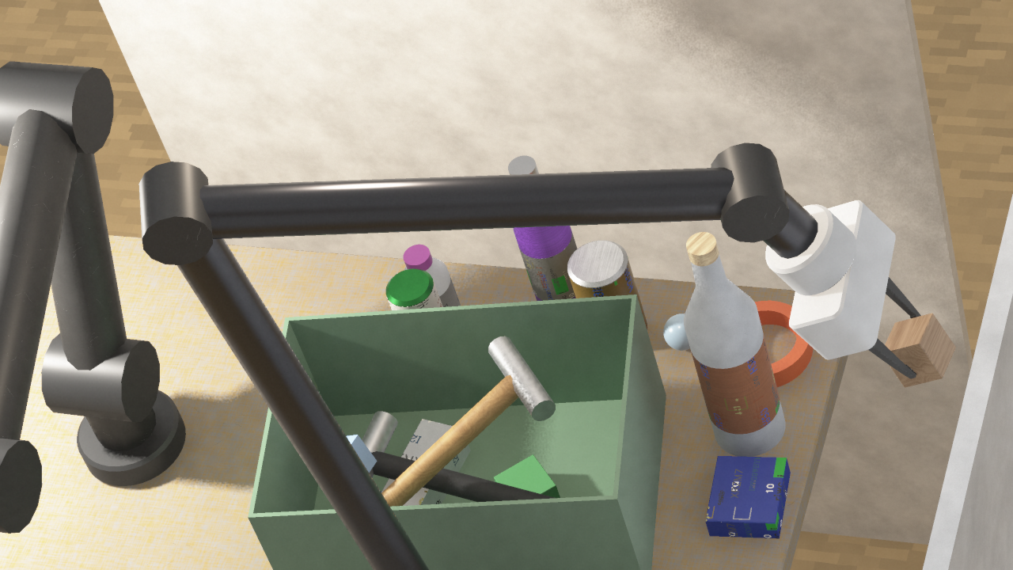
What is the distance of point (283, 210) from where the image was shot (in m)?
2.542

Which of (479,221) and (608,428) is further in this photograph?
(608,428)

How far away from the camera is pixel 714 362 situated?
311.4cm

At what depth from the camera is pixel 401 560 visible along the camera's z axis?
2.898 metres

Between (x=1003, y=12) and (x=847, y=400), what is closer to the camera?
(x=847, y=400)

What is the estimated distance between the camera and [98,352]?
10.769 ft

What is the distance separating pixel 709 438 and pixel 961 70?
5.480 ft

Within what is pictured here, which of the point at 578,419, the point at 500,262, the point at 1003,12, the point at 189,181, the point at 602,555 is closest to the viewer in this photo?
the point at 189,181

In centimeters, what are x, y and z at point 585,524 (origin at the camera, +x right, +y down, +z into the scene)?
(7.8, 23.7, 305.4)

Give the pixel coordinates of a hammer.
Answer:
(476, 419)

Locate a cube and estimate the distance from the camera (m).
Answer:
(921,348), 2.756 m

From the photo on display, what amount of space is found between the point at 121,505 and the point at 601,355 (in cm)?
56.0

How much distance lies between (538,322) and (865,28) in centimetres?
54.3

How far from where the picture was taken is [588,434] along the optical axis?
10.798 ft

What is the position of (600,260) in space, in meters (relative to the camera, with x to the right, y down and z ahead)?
(0.100, -0.026, 3.286)

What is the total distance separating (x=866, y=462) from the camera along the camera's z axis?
13.479 ft

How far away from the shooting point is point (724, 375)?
3.126 metres

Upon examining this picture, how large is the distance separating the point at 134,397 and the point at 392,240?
772 millimetres

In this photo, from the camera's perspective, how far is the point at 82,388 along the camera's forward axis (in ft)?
10.809
